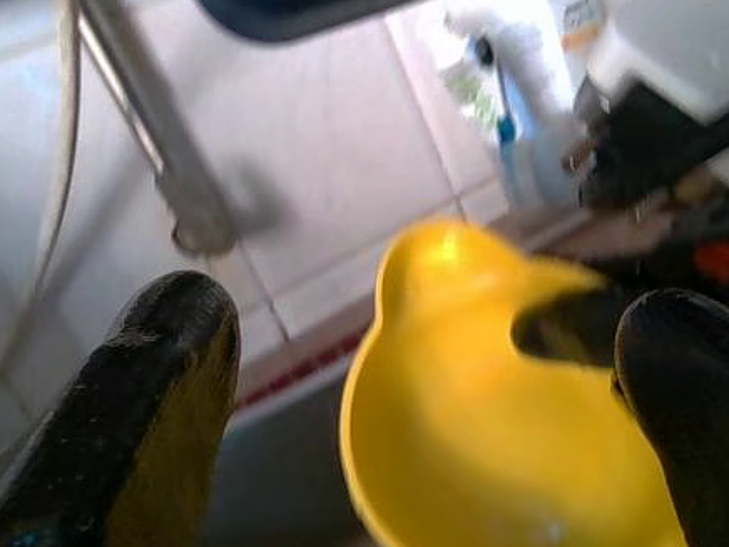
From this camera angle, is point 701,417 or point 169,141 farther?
point 169,141

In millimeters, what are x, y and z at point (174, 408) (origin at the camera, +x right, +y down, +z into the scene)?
(-20, 14, 72)

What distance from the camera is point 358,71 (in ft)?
1.847

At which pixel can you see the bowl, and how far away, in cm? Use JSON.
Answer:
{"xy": [509, 460], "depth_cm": 20.9}

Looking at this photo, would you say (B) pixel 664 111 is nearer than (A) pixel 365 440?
Yes

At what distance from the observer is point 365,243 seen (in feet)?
1.897

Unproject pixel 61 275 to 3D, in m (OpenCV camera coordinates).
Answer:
(-0.215, 0.001, 0.481)

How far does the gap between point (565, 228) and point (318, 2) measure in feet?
0.836

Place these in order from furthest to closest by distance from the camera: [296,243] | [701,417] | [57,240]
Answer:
[296,243], [57,240], [701,417]

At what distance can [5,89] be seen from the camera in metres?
0.457

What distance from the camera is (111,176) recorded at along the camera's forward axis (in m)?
0.487

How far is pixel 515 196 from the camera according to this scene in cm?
52.3

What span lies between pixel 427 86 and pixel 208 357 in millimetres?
538

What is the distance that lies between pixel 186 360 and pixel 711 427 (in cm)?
6.1

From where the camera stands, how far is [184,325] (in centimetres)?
8.2

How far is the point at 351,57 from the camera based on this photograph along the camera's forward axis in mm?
559

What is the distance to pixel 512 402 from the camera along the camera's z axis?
0.215 metres

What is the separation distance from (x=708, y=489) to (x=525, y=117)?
1.519 feet
